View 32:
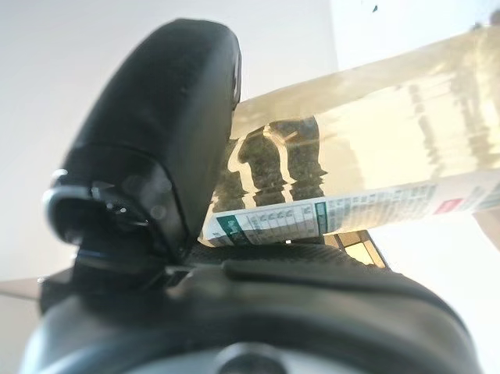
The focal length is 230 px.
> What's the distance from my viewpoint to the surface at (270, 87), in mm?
250 mm
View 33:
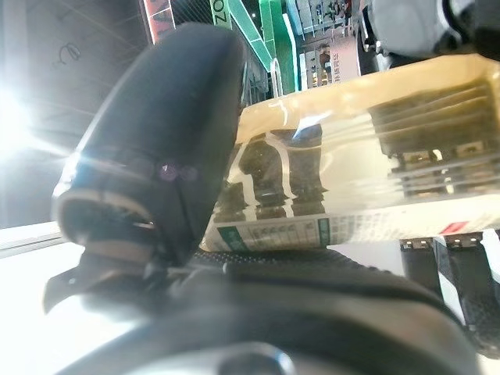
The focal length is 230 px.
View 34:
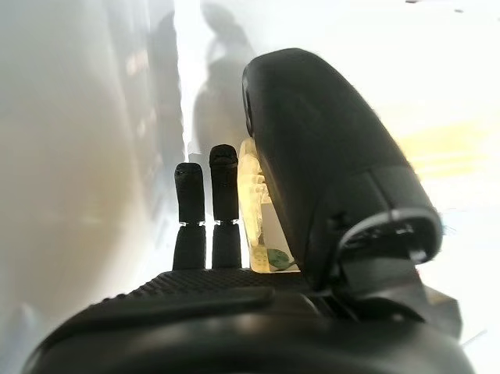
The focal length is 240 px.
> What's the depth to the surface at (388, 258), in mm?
49 mm
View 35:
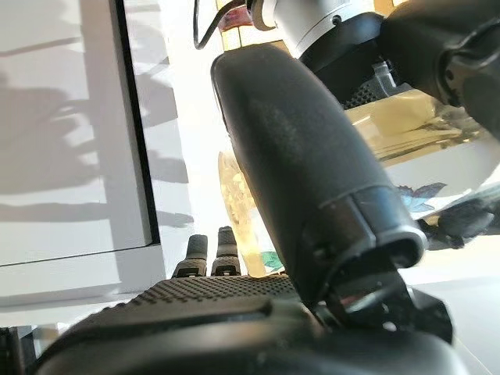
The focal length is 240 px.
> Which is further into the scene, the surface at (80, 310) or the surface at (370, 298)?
The surface at (80, 310)
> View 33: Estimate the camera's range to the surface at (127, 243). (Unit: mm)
47 mm
